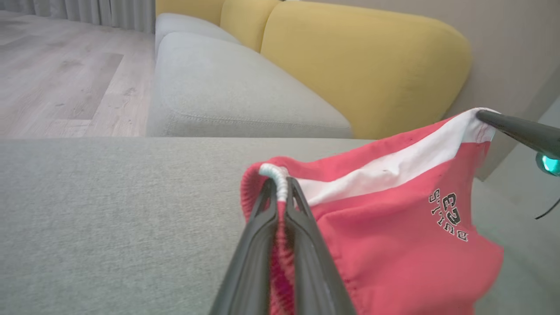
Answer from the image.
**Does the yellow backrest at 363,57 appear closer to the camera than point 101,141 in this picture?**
no

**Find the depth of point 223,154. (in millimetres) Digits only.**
277

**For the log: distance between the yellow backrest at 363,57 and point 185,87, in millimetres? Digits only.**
581

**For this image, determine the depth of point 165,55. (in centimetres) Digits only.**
78.2

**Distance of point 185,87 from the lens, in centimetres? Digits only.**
51.3

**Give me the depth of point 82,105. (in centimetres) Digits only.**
98.1

